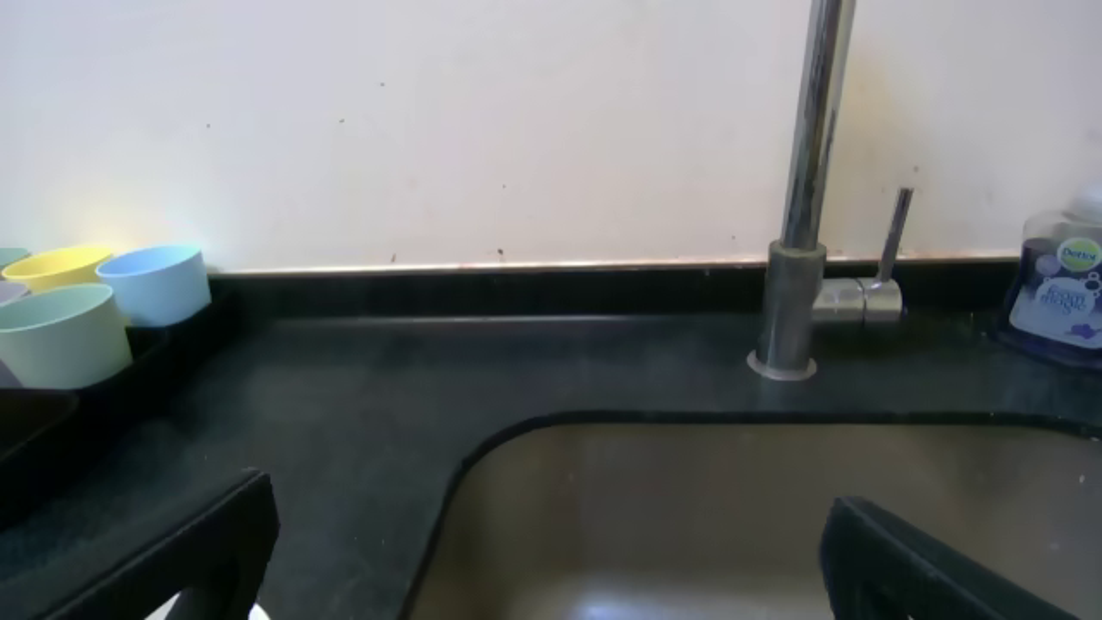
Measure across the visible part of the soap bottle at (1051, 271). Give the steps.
Real span ≈ 11.4 cm
Edges: (1051, 212), (1051, 353)
Span in pixels = 353 − 212 = 141 px
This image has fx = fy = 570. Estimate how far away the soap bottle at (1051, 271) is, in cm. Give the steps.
Depth = focal length × real span / span in pixels = 570 × 11.4 / 141 = 46.1 cm
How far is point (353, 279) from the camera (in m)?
0.516
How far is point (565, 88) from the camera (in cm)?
47.1
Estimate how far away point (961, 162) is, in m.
0.487
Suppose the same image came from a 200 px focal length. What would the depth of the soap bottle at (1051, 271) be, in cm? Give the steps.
Depth = focal length × real span / span in pixels = 200 × 11.4 / 141 = 16.2 cm
